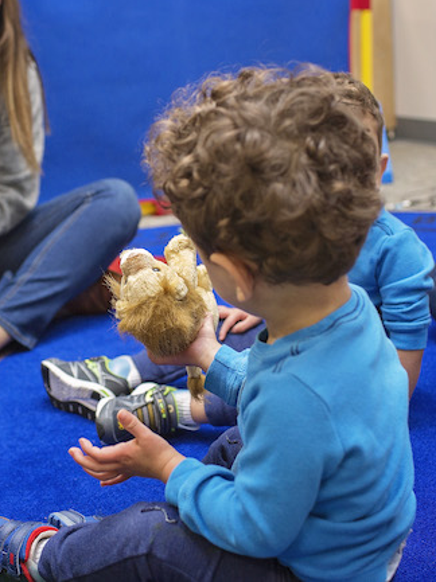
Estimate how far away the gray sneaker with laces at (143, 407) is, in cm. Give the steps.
Edge pixels: (94, 420), (177, 409)
Physical span across the view ≈ 13.0 cm
Span in the image = √((177 - 94)² + (420 - 409)²) = 84 px
Focal length ≈ 860 px
Distance = focal length · physical span / span in the image = 860 · 13.0 / 84 = 133.1 cm
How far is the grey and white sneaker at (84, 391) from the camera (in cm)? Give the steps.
Edge pixels: (44, 385), (140, 381)
Physical span across the view ≈ 16.7 cm
Span in the image = √((140 - 44)² + (385 - 381)²) = 96 px
Distance = focal length · physical span / span in the image = 860 · 16.7 / 96 = 149.6 cm
